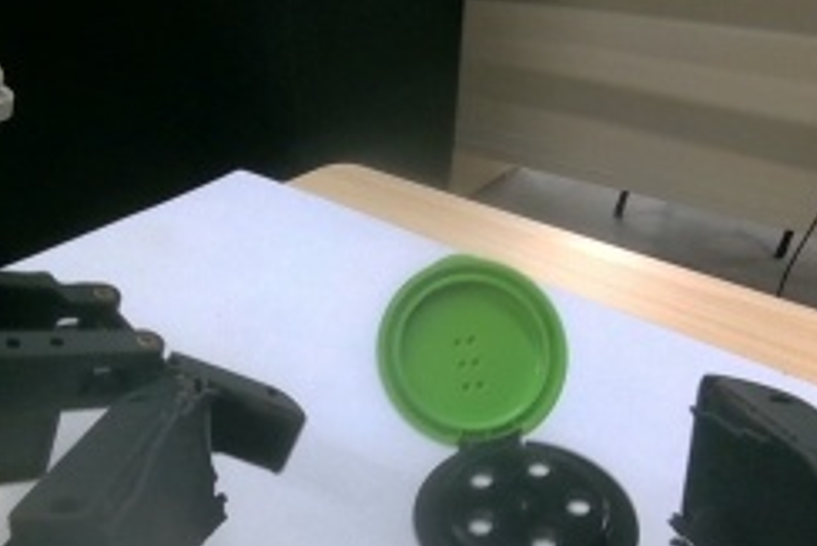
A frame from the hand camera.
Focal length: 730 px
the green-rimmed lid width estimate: 40mm
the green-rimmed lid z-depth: 159mm
